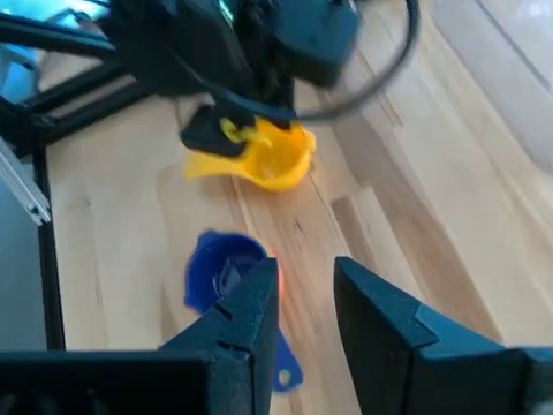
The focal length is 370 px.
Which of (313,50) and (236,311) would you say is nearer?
(236,311)

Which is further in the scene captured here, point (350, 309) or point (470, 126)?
point (470, 126)

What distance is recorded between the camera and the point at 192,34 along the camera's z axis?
181 mm

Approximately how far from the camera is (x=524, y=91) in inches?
14.27

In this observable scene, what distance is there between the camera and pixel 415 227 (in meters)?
0.347

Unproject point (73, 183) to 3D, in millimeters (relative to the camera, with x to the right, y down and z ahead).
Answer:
(-254, -29, 463)

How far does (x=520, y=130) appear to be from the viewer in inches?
13.84

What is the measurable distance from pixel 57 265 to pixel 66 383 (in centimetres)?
46.4

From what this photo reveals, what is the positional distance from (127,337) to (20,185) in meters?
0.225

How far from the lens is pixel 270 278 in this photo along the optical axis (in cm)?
8.7

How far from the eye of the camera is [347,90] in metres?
0.410

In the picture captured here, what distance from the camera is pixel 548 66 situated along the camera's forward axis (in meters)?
0.364

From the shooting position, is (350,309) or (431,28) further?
(431,28)

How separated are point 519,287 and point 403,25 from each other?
299 mm

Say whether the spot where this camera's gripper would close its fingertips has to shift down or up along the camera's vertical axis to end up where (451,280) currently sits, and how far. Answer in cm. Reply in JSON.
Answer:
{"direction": "down", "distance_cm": 4.5}

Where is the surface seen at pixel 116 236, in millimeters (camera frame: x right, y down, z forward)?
(-181, 33, 422)

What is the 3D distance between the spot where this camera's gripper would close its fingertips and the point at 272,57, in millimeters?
194

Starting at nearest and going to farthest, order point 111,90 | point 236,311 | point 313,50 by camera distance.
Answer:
point 236,311 < point 313,50 < point 111,90

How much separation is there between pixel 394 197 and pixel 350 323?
0.292m

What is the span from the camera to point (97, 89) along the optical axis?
19.26 inches

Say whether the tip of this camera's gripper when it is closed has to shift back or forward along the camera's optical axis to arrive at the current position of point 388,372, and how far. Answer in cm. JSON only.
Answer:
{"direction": "back", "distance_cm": 4.0}

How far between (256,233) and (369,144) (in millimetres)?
148

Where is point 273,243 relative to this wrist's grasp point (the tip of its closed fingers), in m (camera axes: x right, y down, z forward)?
(-0.013, 0.018, 0.266)

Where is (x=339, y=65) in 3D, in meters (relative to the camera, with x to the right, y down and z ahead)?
(0.042, -0.094, 0.247)

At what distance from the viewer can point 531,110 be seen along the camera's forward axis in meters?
0.355

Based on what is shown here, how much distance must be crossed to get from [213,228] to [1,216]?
339 millimetres

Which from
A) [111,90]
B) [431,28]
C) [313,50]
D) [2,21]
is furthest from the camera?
[111,90]
